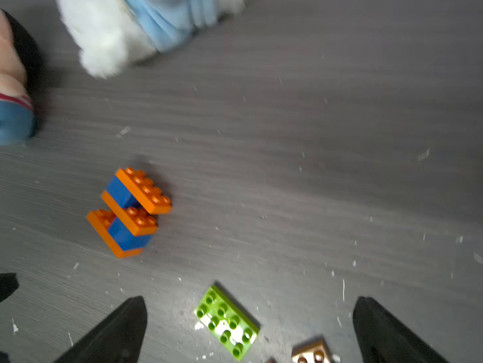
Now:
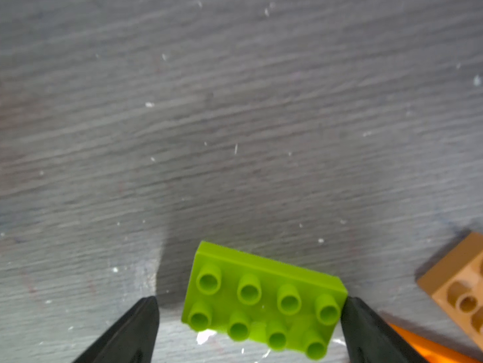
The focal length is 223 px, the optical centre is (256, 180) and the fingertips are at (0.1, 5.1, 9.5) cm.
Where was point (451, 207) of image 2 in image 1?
[314, 323]
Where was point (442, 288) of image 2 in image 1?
[296, 357]
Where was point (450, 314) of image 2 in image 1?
out of view
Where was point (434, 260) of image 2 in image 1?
[301, 345]
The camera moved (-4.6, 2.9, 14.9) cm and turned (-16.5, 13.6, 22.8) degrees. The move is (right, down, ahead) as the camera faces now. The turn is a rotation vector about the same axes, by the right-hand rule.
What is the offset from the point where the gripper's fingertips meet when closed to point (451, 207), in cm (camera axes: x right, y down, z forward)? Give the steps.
In image 1: (314, 323)
Lens distortion: small
Without the rotation = (314, 323) rotated by (16.5, -13.6, -22.8) degrees = (289, 224)
Parallax in x = 289 − 451 = -162 px
Pixels from centre = 289 − 256 = 33 px
Depth = (focal length × move right − pixels from centre × move ahead) / parallax = (223 × (-4.6) − 33 × 14.9) / (-162) = (-1025.8 − 491.7) / (-162) = -1517.5 / (-162) = 9.4 cm
Right of the camera = (x − centre x) × depth / focal length = (451 − 256) × 9.4 / 223 = 8.2 cm
Down from the camera = (y − centre y) × depth / focal length = (207 − 180) × 9.4 / 223 = 1.1 cm
Offset = (right, down, depth) − fingertips = (8.2, 1.1, 9.4) − (0.1, 5.1, 9.5) = (8.1, -4.0, -0.1) cm
Between the fingers? no
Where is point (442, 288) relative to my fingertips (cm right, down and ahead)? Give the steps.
In image 1: (296, 357)
Lens distortion: small
Without the rotation = (296, 357) rotated by (16.5, -13.6, -22.8) degrees = (284, 253)
Parallax in x = 284 − 442 = -158 px
Pixels from centre = 284 − 256 = 28 px
Depth = (focal length × move right − pixels from centre × move ahead) / parallax = (223 × (-4.6) − 28 × 14.9) / (-158) = (-1025.8 − 417.2) / (-158) = -1443 / (-158) = 9.1 cm
Right of the camera ≈ 7.6 cm
Down from the camera ≈ 4.2 cm
Offset = (right, down, depth) − fingertips = (7.6, 4.2, 9.1) − (0.1, 5.1, 9.5) = (7.5, -0.9, -0.4) cm
Between the fingers? no
